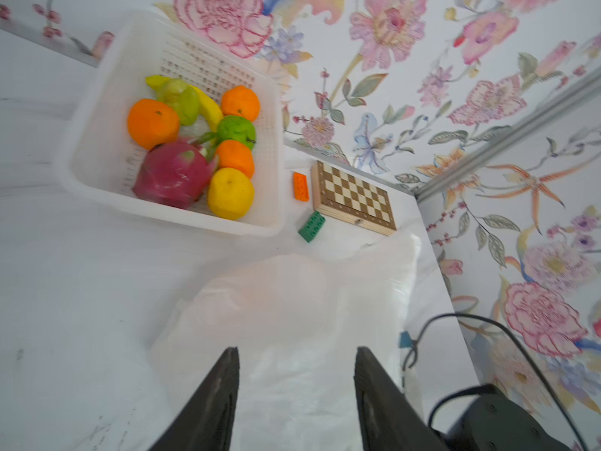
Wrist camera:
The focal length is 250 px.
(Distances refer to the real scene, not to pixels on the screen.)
dist the spot at pixel (x=27, y=26) to the spot at pixel (x=34, y=102): 172 mm
Euclidean the spot at pixel (x=211, y=137)–the spot at pixel (x=474, y=121): 677 mm
viewer distance to the spot at pixel (x=211, y=137): 455 mm
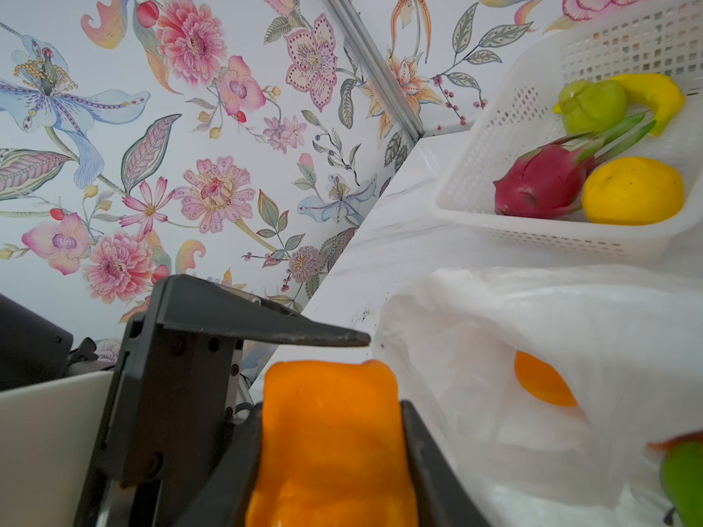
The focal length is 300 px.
dist the spot at pixel (x=376, y=189) to the spot at pixel (x=573, y=95): 457 mm
Euclidean the spot at pixel (x=119, y=30)–the spot at pixel (x=135, y=390): 603 mm
viewer distance to the spot at pixel (x=376, y=189): 812 mm
